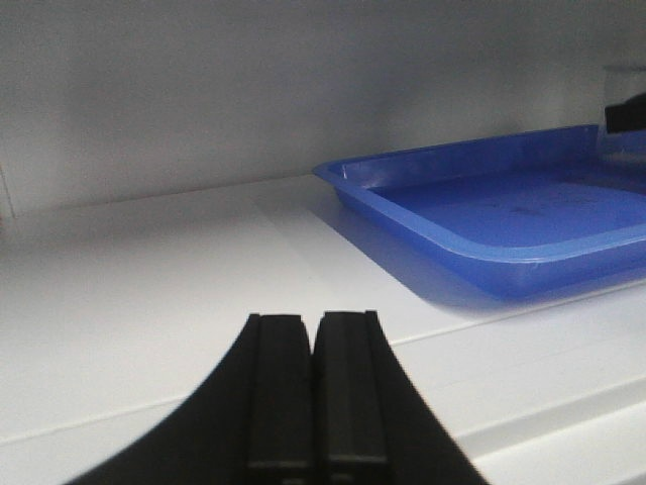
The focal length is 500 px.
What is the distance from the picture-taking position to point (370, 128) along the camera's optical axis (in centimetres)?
57.6

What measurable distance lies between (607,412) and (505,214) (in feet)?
0.71

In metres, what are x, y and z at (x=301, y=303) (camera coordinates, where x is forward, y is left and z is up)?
(0.256, 0.005, -0.043)

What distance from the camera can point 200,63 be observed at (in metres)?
0.50

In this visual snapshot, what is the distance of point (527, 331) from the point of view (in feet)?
0.69

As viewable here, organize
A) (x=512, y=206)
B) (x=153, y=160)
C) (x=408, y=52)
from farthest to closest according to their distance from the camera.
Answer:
(x=408, y=52) → (x=153, y=160) → (x=512, y=206)

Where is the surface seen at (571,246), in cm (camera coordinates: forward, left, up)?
(21.8, -11.3, -1.1)

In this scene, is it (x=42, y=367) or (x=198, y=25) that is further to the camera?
(x=198, y=25)

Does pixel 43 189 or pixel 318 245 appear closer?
pixel 318 245

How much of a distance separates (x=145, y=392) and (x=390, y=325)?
10.7 centimetres

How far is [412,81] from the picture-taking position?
576mm

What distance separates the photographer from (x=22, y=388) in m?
0.20

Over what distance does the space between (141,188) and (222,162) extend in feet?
0.28

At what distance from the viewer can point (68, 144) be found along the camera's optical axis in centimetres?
48.2

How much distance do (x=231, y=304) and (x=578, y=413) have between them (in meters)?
0.16

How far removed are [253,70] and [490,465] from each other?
446 mm

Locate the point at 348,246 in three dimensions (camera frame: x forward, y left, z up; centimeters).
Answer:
(32.6, -2.5, -1.7)

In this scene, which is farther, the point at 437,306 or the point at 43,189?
the point at 43,189

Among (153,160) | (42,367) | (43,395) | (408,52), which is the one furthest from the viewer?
(408,52)

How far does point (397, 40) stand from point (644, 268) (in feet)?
1.26

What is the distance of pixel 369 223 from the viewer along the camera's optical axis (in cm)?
36.3

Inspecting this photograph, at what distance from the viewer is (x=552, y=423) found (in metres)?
0.16

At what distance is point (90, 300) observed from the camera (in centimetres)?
28.3
